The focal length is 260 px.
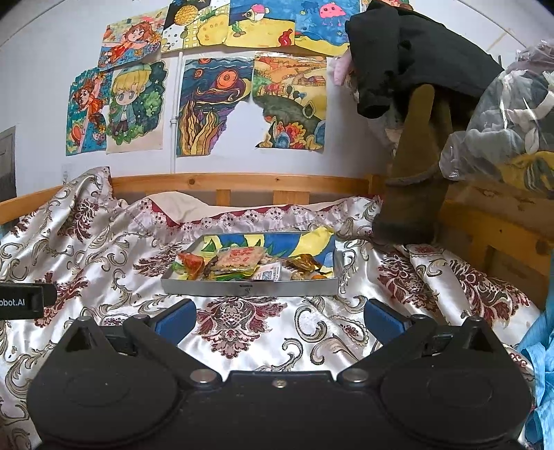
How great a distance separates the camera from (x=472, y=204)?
0.432m

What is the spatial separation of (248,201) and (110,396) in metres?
0.828

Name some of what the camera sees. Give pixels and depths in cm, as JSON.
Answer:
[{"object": "grey tray", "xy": [249, 286], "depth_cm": 46.2}, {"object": "snack packets", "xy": [242, 261], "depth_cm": 49.6}]

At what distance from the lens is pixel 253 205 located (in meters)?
0.855

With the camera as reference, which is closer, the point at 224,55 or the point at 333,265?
the point at 333,265

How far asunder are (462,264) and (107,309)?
0.632 metres

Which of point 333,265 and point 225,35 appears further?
point 225,35

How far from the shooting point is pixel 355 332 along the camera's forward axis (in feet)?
1.223

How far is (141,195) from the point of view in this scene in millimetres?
815

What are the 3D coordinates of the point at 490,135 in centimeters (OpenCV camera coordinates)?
(28.5, -14.0, 24.3)

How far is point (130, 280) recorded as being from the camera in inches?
20.08

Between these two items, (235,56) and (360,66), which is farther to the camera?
(235,56)

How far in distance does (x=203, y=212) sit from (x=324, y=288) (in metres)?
0.497

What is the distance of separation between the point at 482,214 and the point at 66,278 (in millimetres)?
886

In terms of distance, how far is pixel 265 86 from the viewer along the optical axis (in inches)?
31.30

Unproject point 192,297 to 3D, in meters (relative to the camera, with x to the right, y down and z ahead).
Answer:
(-0.172, 0.114, 0.478)

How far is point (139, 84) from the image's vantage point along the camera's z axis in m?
0.749

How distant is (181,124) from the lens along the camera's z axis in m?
0.814
